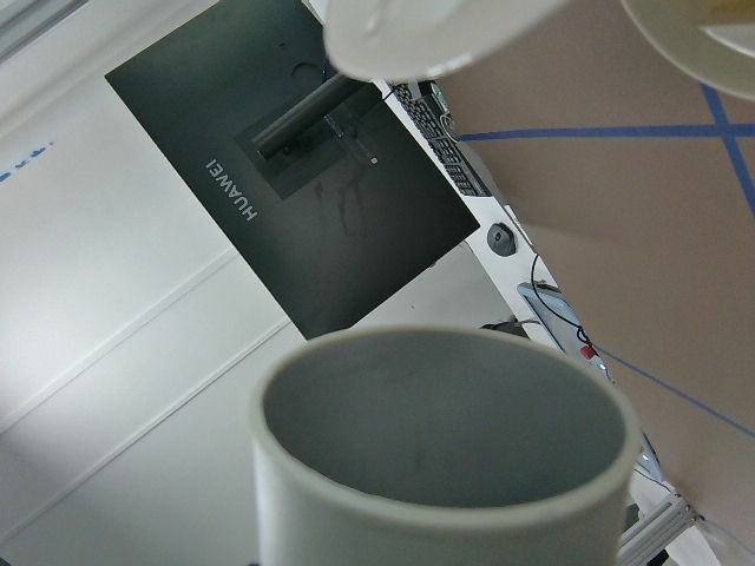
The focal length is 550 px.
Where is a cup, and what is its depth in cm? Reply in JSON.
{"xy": [418, 447], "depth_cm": 15.4}
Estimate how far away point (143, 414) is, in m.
2.615
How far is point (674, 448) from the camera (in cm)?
86.7
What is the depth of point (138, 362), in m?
2.560
